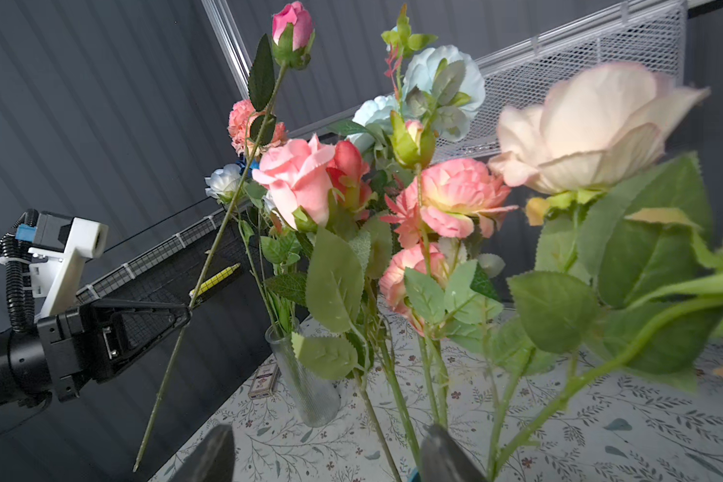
**Question:** To swap the flower @ (581, 142) and the bright pink rose @ (291, 172), which way should someone at the camera slide the flower @ (581, 142), right or left?
**Answer:** Left.

**Question:** Nudging the flower @ (581, 142) sideways with fingers on its left side in the camera's view: away from the gripper or toward the gripper?
**Answer:** Away from the gripper.

**Question:** In the camera image, is it false that the bright pink rose @ (291, 172) isn't on the green leaf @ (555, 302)'s right?
**Answer:** No.

**Question:** To get farther from the green leaf, which way should the gripper slide sideways in the camera's view, left or right?
**Answer:** Left.

